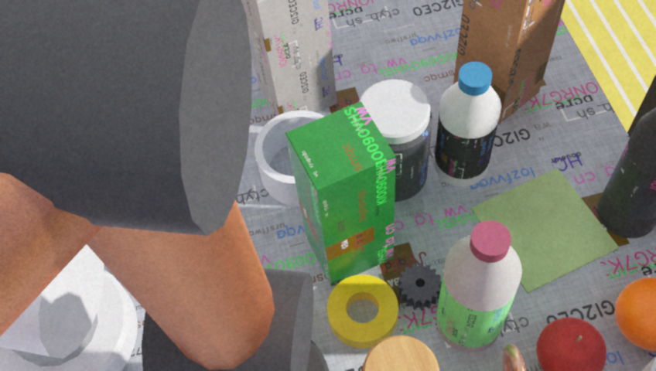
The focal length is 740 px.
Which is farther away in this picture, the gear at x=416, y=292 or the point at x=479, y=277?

the gear at x=416, y=292

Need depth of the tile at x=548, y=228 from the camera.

75.9 centimeters

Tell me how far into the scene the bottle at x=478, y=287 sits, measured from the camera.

58.8 centimeters

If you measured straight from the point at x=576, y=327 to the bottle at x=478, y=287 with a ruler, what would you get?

12.6 centimeters

